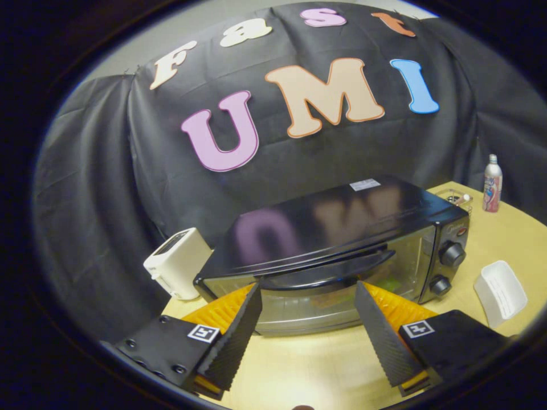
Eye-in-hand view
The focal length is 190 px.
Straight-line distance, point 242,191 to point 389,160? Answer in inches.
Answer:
22.2
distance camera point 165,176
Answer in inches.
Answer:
27.5
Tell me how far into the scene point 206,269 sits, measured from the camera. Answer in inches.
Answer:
8.0
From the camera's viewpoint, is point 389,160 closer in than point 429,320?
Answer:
No
